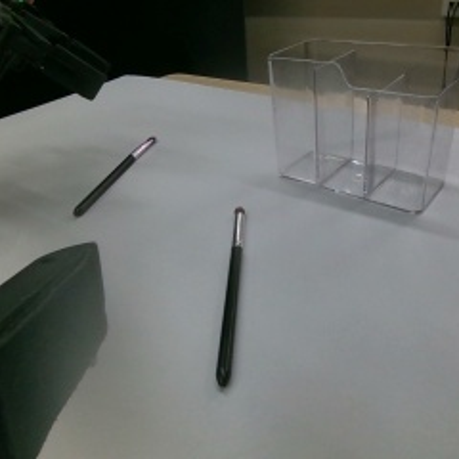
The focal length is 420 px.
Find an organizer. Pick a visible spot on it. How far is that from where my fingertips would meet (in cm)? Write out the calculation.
Where the fingertips would meet: pixel (300, 252), depth ≈ 11.2 cm
Organizer: pixel (364, 94), depth ≈ 27.3 cm
Ahead = object depth - fingertip depth = 27.3 - 11.2 = 16.1 cm
Right of the fingertips ≈ 5.5 cm
Down from the fingertips ≈ -9.5 cm
Distance = √(ahead² + right² + down²) = √(16.1² + 5.5² + (-9.5)²) = 19.5 cm
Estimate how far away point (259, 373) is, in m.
0.20
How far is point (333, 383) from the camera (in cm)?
19.3
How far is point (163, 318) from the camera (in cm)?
23.8
